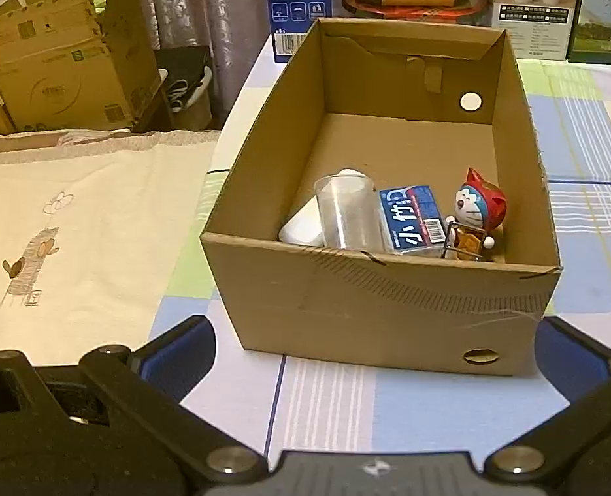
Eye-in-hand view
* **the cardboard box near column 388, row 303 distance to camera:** 291 mm.
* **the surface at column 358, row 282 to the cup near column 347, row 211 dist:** 157 mm.
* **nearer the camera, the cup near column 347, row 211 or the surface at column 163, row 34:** The cup near column 347, row 211.
